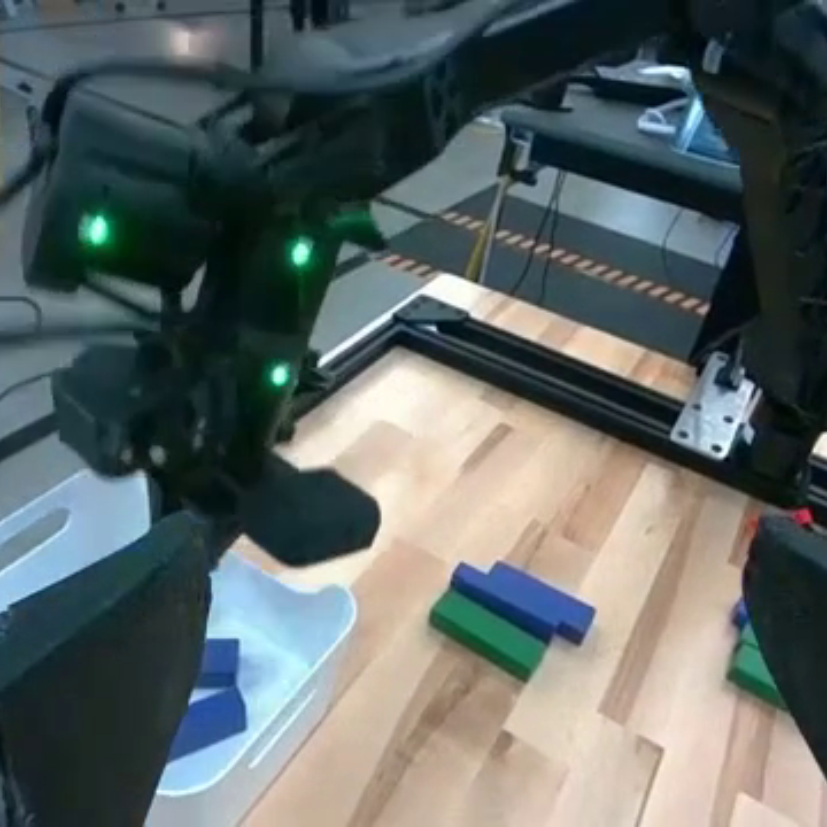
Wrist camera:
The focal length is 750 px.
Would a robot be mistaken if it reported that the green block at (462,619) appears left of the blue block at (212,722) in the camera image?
Yes.
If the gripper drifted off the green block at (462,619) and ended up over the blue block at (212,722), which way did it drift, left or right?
Left.
